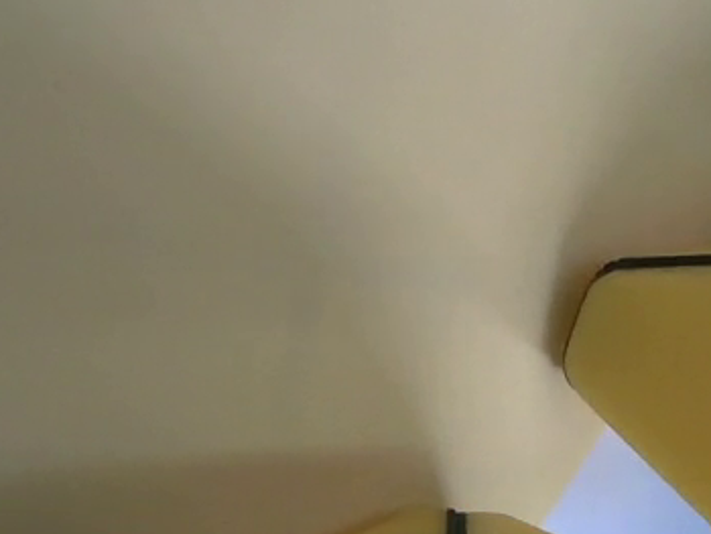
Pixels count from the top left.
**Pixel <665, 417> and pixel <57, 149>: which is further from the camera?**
Pixel <665, 417>.

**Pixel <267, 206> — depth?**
7.6 cm.

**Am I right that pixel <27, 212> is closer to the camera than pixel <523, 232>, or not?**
Yes.

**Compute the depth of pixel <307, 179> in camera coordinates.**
7.8 cm.

